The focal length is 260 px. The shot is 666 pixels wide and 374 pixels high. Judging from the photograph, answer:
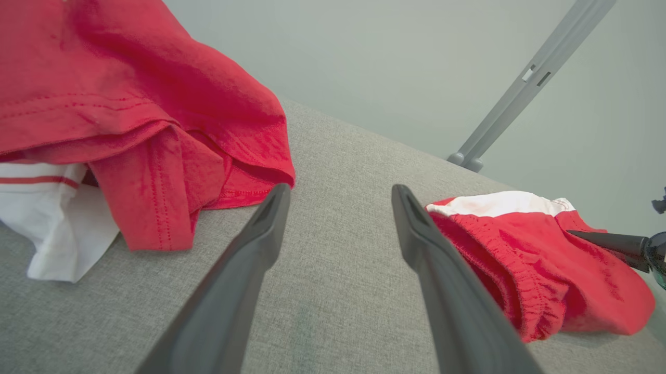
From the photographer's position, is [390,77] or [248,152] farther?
[390,77]

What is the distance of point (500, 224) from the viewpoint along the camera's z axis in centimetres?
22.5

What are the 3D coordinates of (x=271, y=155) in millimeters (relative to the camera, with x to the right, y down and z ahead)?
(-56, -23, 235)

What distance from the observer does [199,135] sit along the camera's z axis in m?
0.214

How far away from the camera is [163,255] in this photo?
0.549 ft

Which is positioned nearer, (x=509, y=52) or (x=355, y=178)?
(x=355, y=178)

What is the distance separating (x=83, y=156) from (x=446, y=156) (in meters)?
0.759

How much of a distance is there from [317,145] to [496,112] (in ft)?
1.796

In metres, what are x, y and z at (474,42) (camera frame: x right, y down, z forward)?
(0.303, -0.293, 0.530)

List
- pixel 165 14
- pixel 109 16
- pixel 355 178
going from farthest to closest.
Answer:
pixel 355 178 > pixel 165 14 > pixel 109 16

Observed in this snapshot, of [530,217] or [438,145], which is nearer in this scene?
[530,217]

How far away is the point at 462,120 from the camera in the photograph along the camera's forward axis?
2.133ft

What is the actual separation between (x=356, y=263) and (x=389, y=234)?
0.159 feet

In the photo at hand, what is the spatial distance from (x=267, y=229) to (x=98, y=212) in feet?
0.465

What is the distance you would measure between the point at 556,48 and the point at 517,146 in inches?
9.89

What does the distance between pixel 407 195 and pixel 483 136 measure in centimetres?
69.8

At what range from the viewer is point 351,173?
0.282 m

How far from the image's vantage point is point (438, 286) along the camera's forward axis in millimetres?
68

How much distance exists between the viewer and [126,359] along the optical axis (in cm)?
12.7

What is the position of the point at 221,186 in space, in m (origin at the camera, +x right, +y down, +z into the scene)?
(-0.086, 0.006, 0.195)

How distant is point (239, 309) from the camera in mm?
62

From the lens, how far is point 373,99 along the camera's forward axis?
652 millimetres

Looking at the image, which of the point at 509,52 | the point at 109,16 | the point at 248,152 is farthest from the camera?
the point at 509,52
